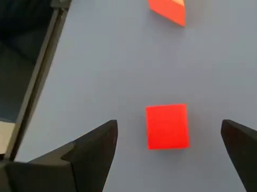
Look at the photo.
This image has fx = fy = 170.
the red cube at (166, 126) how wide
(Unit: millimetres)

29 mm.

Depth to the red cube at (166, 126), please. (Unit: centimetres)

12.6 cm.

